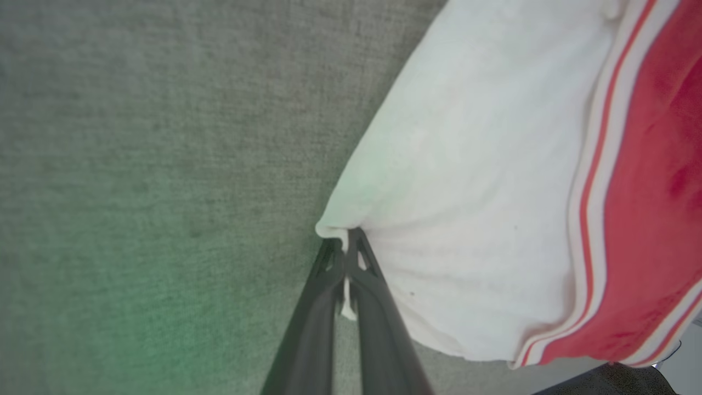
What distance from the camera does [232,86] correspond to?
0.198 ft

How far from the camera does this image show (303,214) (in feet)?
0.254

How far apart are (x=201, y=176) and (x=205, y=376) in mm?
71

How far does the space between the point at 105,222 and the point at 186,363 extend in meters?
0.053

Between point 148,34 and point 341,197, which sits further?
point 341,197

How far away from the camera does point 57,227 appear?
5.9cm

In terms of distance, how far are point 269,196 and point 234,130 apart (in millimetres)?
19

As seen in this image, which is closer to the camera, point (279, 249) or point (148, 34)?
point (148, 34)

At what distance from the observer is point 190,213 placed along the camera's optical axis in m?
0.067

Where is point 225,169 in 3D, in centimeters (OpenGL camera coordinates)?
(-3.1, 1.0, -6.6)

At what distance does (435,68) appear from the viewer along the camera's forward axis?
0.246ft

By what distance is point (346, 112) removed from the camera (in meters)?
0.070

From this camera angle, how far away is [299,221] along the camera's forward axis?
0.078 m

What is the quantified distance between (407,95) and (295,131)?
3.4 cm

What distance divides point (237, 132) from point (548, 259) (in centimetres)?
13.8

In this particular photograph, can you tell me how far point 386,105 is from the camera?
0.245 ft

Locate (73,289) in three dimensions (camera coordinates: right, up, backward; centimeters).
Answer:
(-7.1, -2.0, -6.5)

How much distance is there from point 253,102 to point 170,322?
6.7 centimetres

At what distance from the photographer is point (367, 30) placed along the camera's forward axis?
65 mm

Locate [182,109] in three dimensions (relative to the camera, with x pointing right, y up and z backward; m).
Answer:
(-0.037, 0.022, -0.059)

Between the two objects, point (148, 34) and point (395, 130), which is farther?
point (395, 130)
